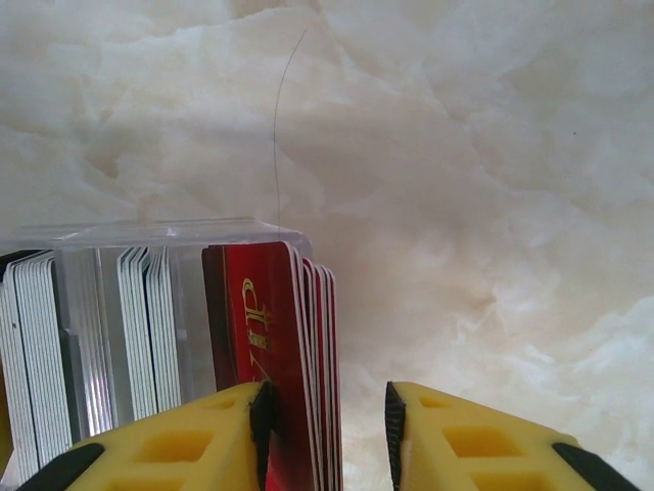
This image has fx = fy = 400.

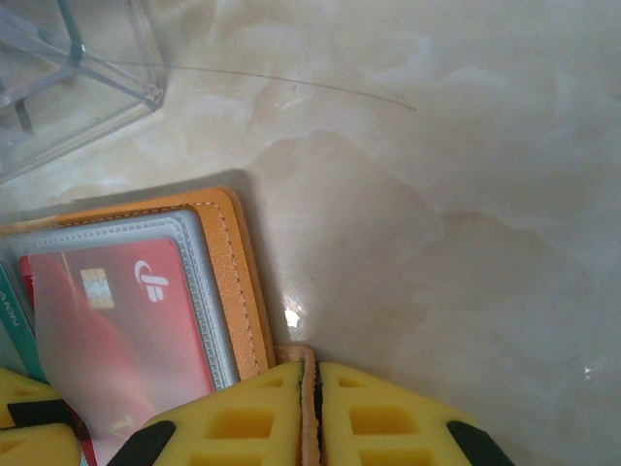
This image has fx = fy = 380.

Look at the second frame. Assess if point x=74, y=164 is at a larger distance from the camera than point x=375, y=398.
Yes
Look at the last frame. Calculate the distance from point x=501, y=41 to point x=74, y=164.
The vector from point x=501, y=41 to point x=74, y=164 has a length of 10.7 cm.
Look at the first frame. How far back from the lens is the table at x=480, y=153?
The camera is separated from the table at x=480, y=153 by 15.2 cm.
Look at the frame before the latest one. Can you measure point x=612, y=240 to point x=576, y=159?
Point x=612, y=240 and point x=576, y=159 sit about 3.6 cm from each other.
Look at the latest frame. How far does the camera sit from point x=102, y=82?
The camera sees point x=102, y=82 at a depth of 9.5 cm.
